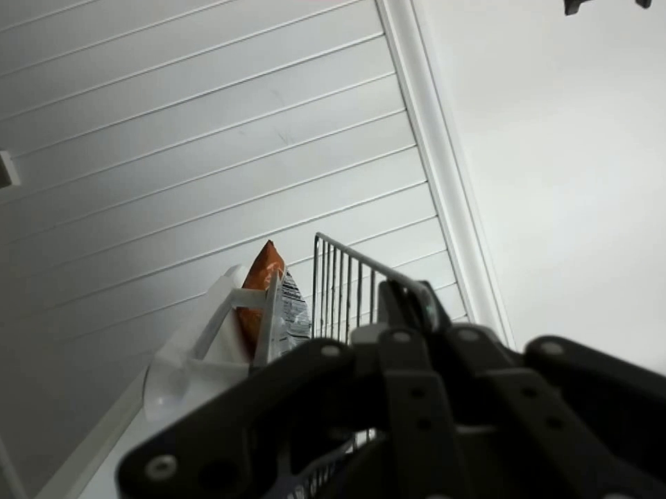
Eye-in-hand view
Operator: Estimate the distance between the camera and the point at 543,256. A rough figure will do.
Robot: about 1.20 meters
Operator: Estimate the camera's range to the point at 298,224. A rough figure will do.
Robot: about 1.13 meters
Operator: Where along the depth axis is the point at 342,151, counting from the camera? A rough figure will do.
Robot: about 1.12 meters
Operator: So how far away from us is the point at 223,260 in this picture? A rough figure will do.
Robot: about 1.12 meters
Operator: How far is the point at 342,86 from where the picture was taken? A rough figure will do.
Robot: about 1.10 meters
Operator: More than 2 meters between the camera and the point at 404,150?
Robot: nope
